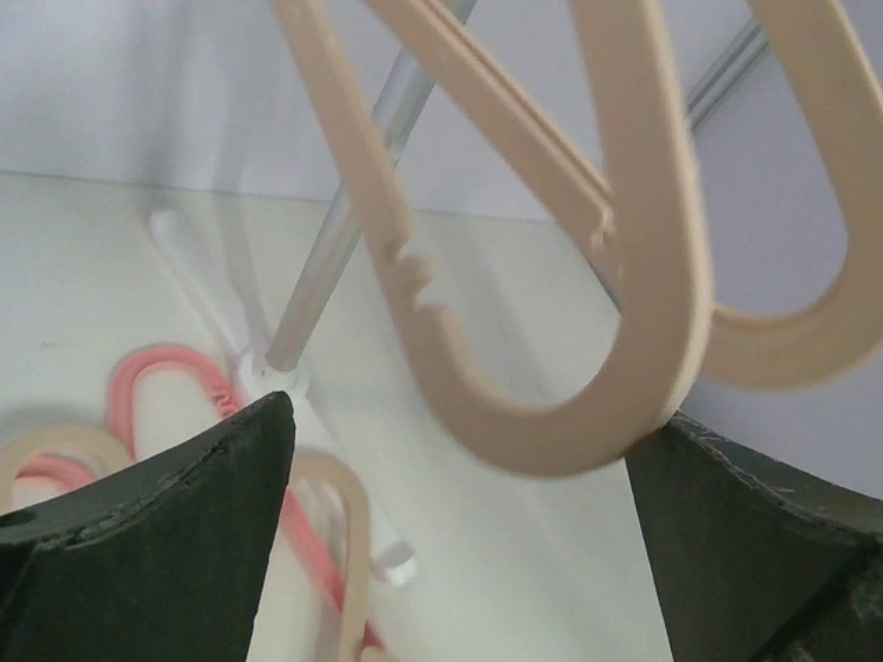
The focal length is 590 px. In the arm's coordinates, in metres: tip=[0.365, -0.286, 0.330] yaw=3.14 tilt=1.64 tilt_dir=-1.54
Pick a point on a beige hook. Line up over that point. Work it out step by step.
Beige hook: at (68, 437)
Where the gripper would land: (457, 403)
Offset right in the image ~ -0.129 m
Offset up in the image ~ 0.133 m (measured parallel to the ground, though from here the point appears below the landing spot)
Image right, in the arm's axes = (cos(yaw), sin(yaw)) = (cos(3.14), sin(3.14)) = (-1.000, 0.002)
Image up, in the arm's axes = (-sin(yaw), cos(yaw)) = (-0.002, -1.000)
Move = offset right * image right + offset up * image up = -0.129 * (-1.000, 0.002) + 0.133 * (-0.002, -1.000) = (0.129, -0.133) m
Target = tip + move = (0.365, -0.286) + (0.129, -0.133) = (0.494, -0.419) m
Distance to move = sqrt(0.129**2 + (-0.133)**2) = 0.185 m
Lined up already (within 0.02 m)? 0.185 >= 0.02, so no
